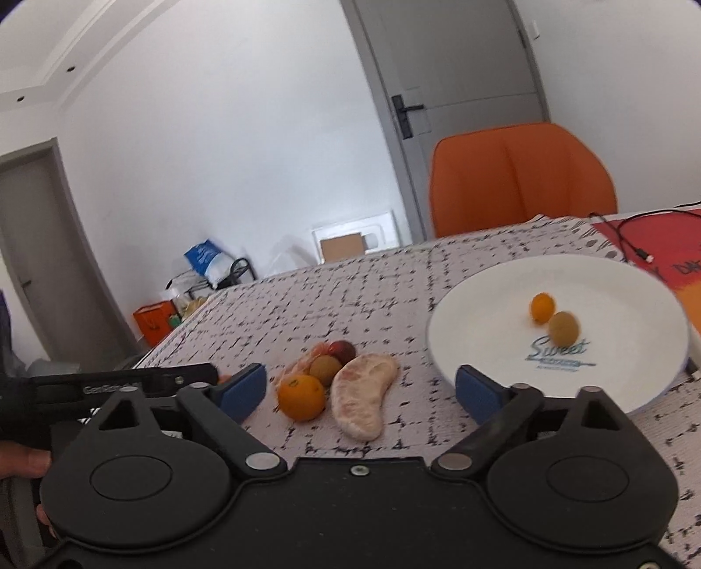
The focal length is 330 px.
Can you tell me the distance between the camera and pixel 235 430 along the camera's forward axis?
0.216 feet

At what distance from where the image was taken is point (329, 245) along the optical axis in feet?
5.918

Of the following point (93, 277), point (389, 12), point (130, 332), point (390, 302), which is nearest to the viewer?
point (390, 302)

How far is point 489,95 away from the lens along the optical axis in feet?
4.399

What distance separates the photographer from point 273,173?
1.723m

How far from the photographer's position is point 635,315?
0.632 feet

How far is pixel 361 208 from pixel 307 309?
1.402 meters

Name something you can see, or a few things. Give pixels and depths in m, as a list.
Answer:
- white plate (482,314): 0.269 m
- tiny orange fruit (542,307): 0.243 m
- olive-brown fruit (564,328): 0.207 m

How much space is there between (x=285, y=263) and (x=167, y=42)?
1.728m

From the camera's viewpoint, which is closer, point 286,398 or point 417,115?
point 286,398

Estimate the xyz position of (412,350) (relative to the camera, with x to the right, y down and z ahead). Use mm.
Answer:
(46, 54, 284)

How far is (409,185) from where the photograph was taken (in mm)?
1631

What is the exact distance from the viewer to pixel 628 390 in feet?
0.482

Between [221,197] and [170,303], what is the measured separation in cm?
86.2

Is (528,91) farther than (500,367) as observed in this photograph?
Yes

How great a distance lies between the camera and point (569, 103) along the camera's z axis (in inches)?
41.56

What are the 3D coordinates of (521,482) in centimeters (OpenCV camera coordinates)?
(2.9, 3.5, 4.6)

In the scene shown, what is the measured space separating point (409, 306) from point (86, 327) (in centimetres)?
273.9
